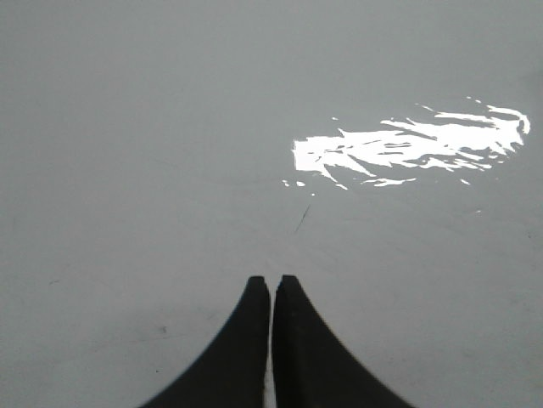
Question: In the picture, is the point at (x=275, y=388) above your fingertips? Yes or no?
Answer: No.

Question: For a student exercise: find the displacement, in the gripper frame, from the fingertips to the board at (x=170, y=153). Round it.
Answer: Left: 0.05m; up: 0.01m; forward: 0.13m.

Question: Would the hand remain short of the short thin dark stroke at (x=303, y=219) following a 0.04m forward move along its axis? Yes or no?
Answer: Yes.

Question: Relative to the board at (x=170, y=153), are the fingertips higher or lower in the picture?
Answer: Lower.

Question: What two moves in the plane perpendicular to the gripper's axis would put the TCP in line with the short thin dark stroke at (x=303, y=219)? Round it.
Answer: Right: 0.02m; down: 0.02m.

